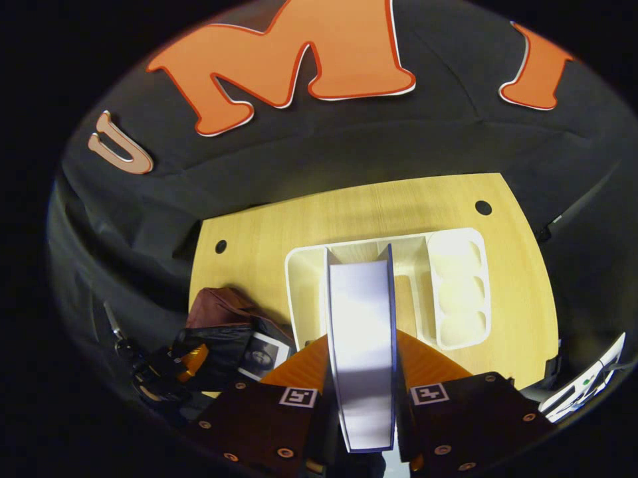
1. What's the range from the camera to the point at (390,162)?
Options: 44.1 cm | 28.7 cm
44.1 cm
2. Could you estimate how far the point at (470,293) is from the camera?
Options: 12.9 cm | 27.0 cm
27.0 cm
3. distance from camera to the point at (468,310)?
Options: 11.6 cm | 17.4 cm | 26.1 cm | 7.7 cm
26.1 cm
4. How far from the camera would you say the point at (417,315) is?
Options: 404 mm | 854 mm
404 mm
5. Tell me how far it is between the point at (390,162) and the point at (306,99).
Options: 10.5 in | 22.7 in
10.5 in
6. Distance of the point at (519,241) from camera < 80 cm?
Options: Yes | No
Yes
